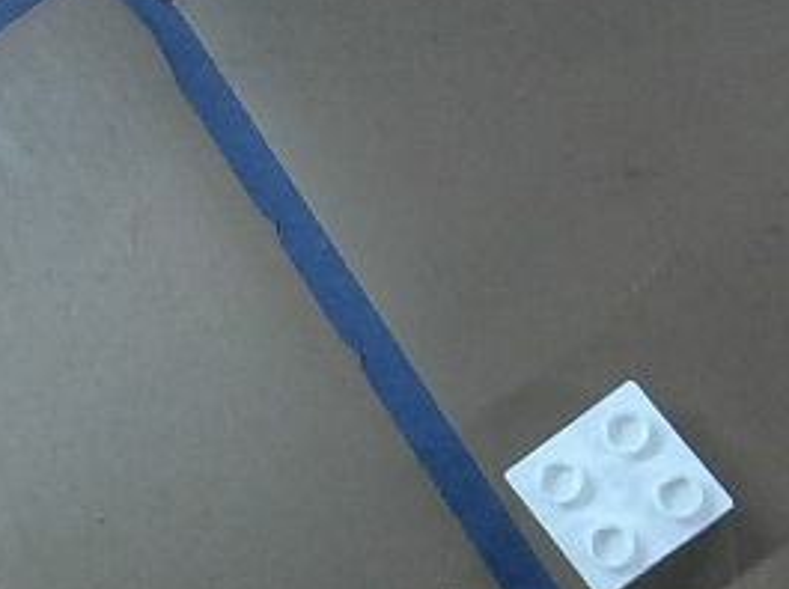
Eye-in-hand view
Operator: Jaw opening for the block at column 617, row 483?
(A) 1.6 cm
(B) 3.2 cm
(C) 0.4 cm
(D) 0.8 cm
Robot: B
Operator: In this picture, how far from the camera is the block at column 617, row 483?
(A) 17.4 cm
(B) 7.1 cm
(C) 11.1 cm
(D) 27.3 cm
Robot: D
